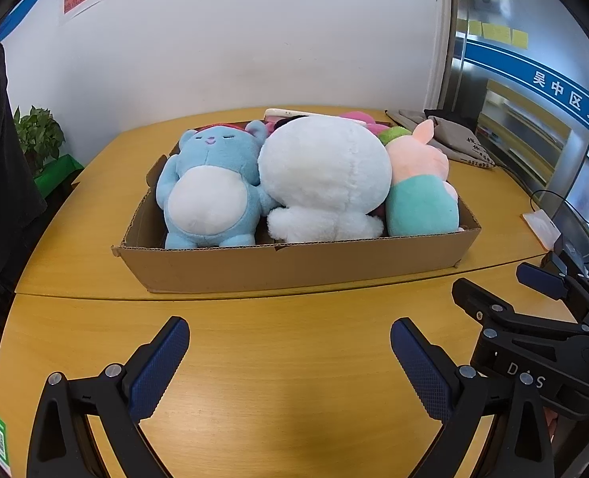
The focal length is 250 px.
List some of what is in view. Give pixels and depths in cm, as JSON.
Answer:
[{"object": "shallow cardboard box", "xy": [294, 265], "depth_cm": 25.1}, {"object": "big white plush", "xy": [325, 172], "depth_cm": 23.0}, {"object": "blue bear", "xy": [210, 188], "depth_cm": 26.1}]

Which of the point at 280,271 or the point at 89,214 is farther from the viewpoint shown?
the point at 89,214

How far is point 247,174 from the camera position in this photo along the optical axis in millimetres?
297

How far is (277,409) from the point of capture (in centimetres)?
19.0

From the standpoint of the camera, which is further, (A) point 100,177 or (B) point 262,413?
(A) point 100,177

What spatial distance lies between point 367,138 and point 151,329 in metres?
0.335

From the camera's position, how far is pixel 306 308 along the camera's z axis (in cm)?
27.1

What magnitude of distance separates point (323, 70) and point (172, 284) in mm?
864

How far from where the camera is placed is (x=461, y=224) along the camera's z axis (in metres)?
0.297

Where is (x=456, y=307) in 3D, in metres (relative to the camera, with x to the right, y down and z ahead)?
(0.218, 0.089, 0.266)

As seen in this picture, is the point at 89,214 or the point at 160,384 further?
the point at 89,214

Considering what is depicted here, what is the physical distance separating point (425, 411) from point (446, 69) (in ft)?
3.819

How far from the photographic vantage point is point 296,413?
187 mm

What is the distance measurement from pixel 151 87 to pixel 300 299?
0.930m

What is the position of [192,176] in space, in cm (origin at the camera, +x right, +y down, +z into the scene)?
(-11.8, -7.4, 26.1)

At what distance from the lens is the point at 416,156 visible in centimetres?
26.1

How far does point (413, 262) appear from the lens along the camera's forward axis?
28.0cm

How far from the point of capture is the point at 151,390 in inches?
2.50
